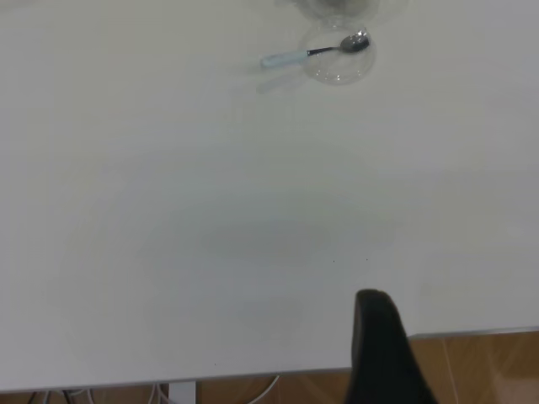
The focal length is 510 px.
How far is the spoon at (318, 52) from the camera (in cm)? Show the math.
Actual span ≈ 12.7 cm
Endpoints: (265, 68), (369, 37)
Span in pixels = sqrt((369 - 265)^2 + (68 - 37)^2) = 109 px
Depth = focal length * actual span / span in pixels = 510 * 12.7 / 109 = 59.4 cm
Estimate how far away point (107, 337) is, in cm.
45.8
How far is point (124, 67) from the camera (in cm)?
58.7
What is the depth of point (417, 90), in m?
0.57
